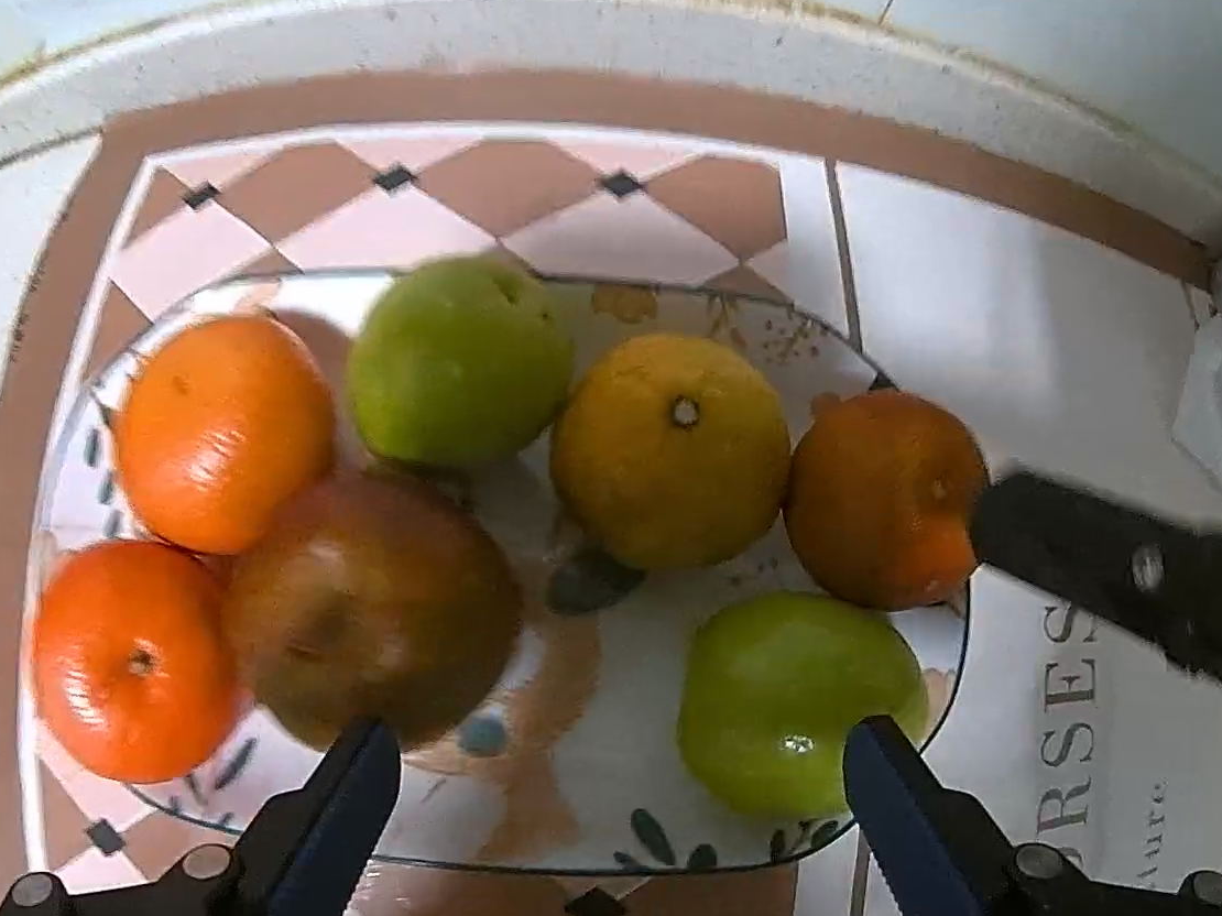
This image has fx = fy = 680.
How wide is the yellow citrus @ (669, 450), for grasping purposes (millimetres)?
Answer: 53
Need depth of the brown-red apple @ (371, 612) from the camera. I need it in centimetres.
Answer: 11.8
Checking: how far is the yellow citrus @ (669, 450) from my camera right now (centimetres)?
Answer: 13.3
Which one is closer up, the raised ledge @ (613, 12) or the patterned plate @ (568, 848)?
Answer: patterned plate
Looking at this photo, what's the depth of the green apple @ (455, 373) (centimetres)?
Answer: 13.8
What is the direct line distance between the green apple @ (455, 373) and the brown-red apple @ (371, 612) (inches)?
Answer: 2.1
